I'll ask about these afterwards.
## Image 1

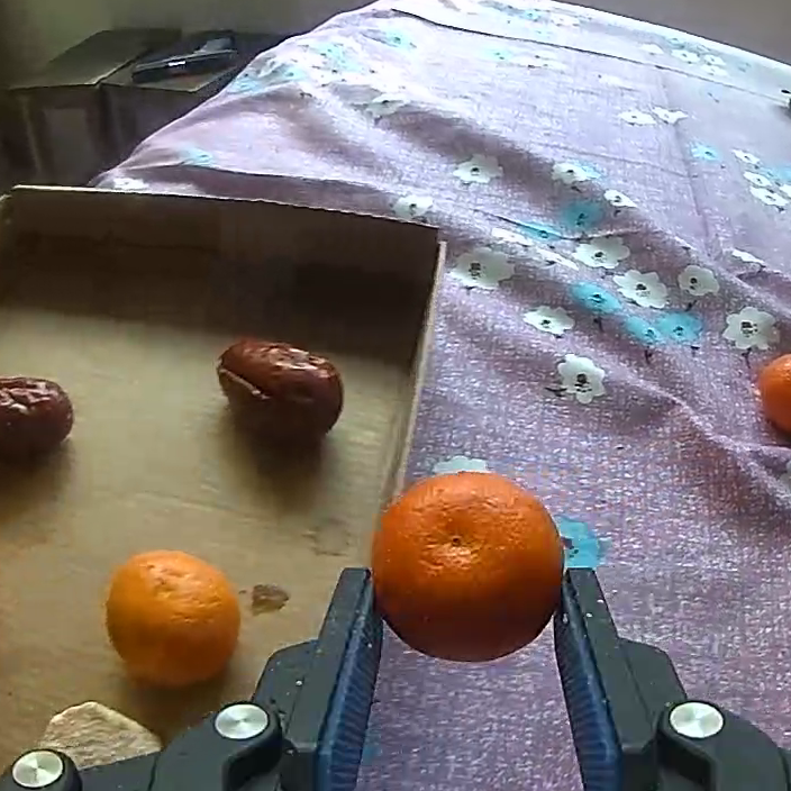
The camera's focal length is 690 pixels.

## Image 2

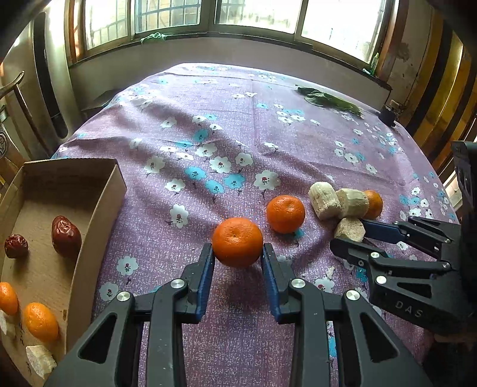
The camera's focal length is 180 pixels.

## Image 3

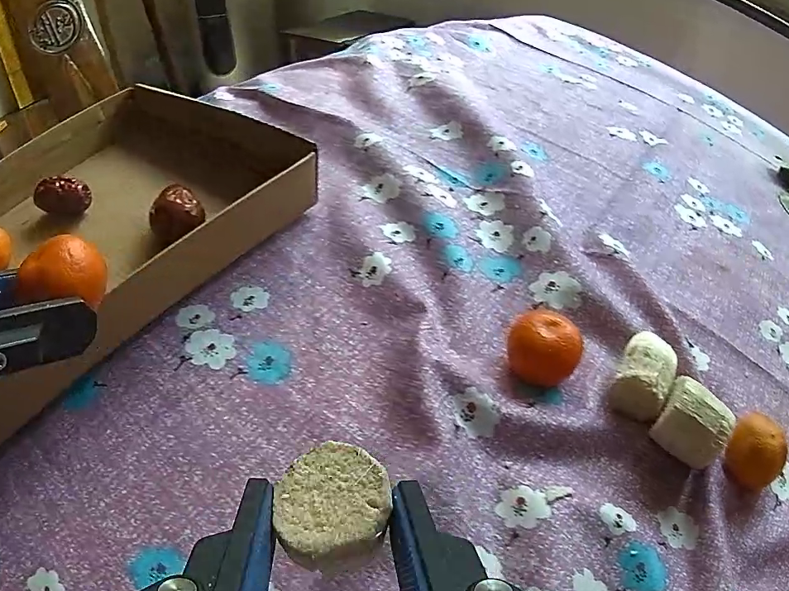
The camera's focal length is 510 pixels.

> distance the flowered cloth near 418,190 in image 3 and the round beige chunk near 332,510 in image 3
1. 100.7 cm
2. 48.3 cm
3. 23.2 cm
3
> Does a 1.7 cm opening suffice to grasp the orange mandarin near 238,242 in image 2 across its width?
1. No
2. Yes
1
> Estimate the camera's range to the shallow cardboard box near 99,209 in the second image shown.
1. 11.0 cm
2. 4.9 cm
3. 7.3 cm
1
